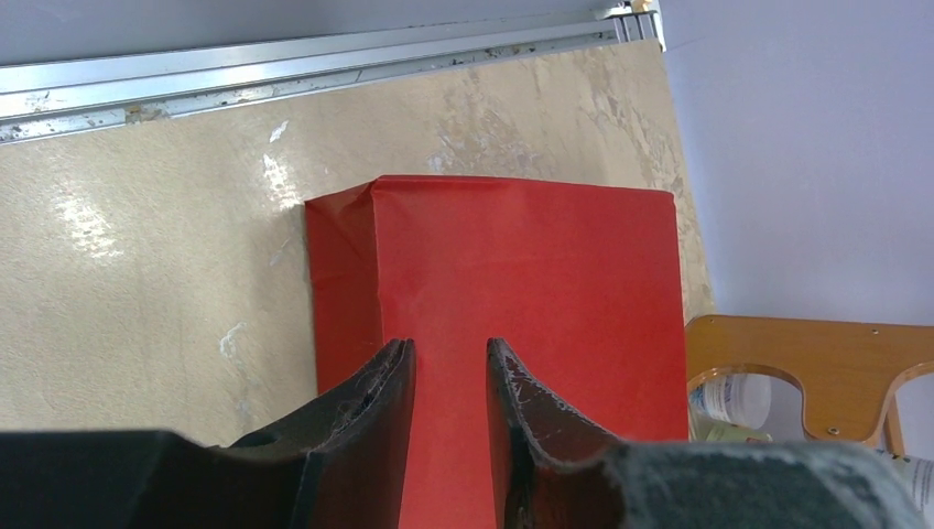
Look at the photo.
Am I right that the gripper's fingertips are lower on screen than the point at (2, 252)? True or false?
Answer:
True.
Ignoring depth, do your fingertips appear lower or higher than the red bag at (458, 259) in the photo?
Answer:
In the photo, the fingertips appear lower than the red bag at (458, 259).
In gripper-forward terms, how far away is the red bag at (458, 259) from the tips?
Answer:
65mm ahead.
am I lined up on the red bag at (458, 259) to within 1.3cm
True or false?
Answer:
false
